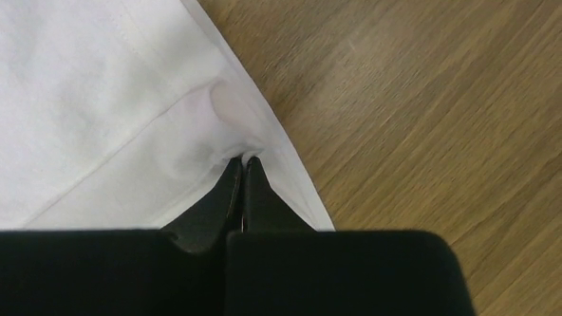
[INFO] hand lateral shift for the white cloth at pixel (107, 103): left 54 mm
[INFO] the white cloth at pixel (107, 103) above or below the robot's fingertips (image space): above
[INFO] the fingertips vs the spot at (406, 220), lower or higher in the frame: higher
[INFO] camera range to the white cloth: 146 mm
